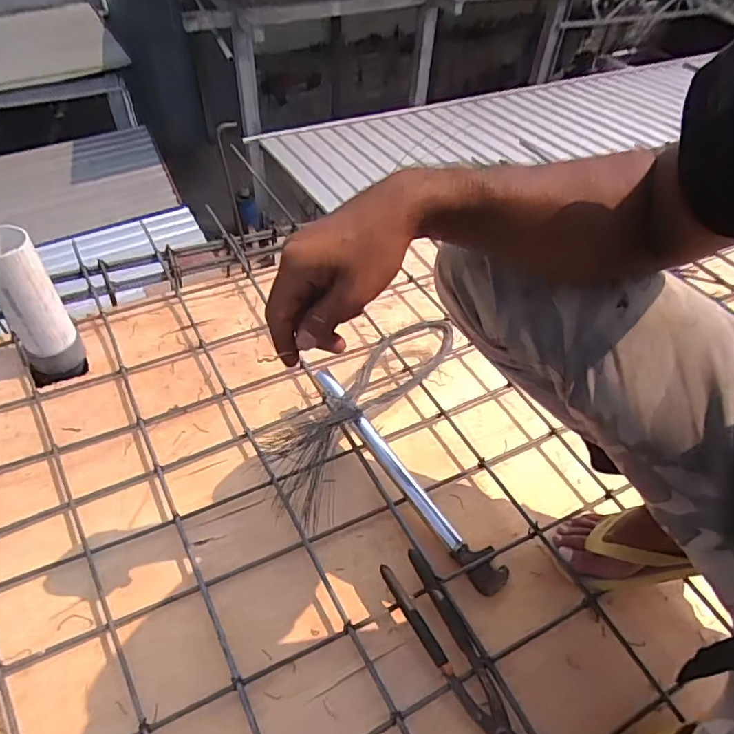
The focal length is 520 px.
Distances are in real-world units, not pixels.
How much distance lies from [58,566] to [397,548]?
0.41 meters

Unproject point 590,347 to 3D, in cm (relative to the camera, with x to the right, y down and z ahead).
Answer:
(18.8, -1.4, 45.3)

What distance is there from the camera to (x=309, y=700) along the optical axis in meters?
0.51

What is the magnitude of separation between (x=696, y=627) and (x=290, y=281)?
24.11 inches

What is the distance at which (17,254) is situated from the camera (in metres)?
0.69

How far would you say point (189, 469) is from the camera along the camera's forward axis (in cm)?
70.0

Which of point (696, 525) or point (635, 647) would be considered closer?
point (696, 525)

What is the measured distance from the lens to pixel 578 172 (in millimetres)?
399

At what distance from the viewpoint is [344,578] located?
60.8cm

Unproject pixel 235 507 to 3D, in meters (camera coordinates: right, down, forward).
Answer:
(-0.173, 0.186, 0.660)

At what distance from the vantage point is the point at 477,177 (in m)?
0.38

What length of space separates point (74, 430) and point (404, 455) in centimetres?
48.3

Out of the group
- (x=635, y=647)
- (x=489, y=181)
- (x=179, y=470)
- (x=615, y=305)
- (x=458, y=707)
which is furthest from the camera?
(x=179, y=470)

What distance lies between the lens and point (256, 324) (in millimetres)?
942

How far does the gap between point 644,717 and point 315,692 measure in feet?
1.13

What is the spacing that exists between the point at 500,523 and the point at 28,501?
0.63 m

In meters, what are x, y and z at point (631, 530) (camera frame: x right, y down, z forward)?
(0.307, 0.191, 0.600)

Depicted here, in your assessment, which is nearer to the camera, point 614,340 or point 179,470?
point 614,340

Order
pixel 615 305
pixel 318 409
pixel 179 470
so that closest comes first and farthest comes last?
pixel 615 305
pixel 179 470
pixel 318 409

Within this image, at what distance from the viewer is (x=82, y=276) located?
37.75 inches

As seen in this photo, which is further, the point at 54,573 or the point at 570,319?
the point at 54,573

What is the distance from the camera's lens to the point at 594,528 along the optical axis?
63.9 cm

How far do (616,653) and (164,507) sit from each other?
57.4 centimetres
